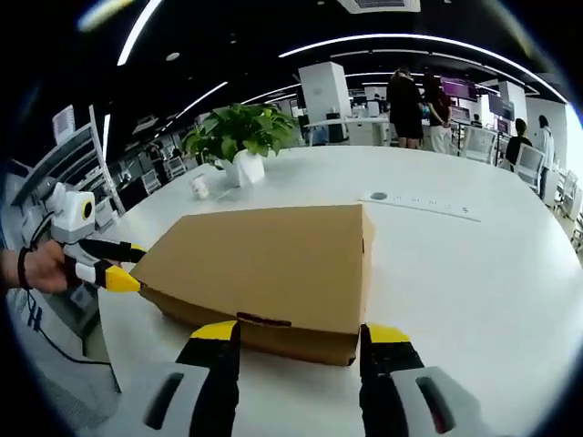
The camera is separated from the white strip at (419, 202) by 0.36 m.
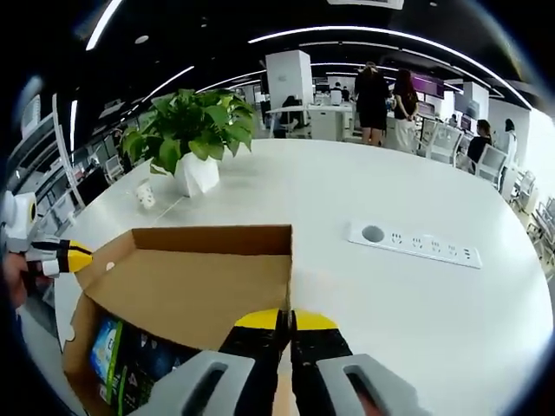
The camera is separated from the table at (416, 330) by 0.16 m.
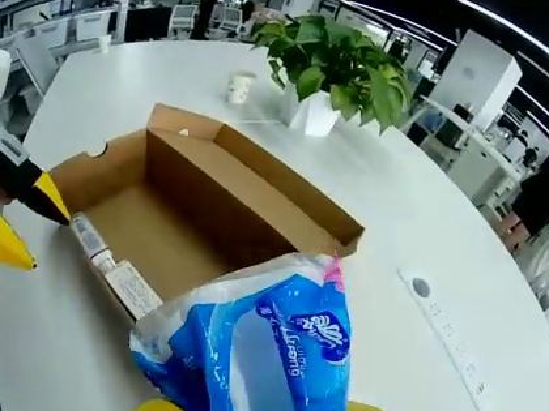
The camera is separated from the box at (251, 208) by 0.28 m.
